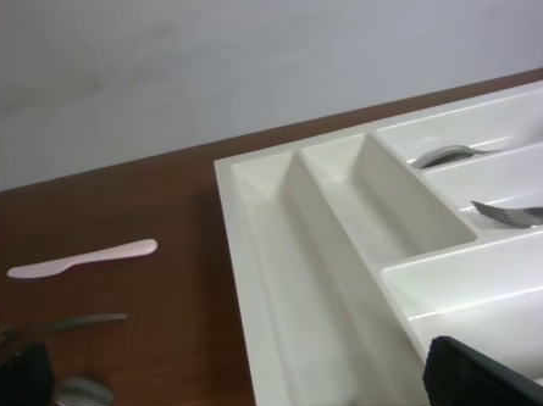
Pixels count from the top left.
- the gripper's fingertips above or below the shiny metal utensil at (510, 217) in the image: below
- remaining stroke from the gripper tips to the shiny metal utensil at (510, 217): 23.5cm
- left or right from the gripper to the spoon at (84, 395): left
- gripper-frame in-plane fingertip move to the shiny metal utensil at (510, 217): 23.2cm to the right, then 7.5cm down
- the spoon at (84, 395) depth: 28.0cm
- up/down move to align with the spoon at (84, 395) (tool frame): 16.3cm down
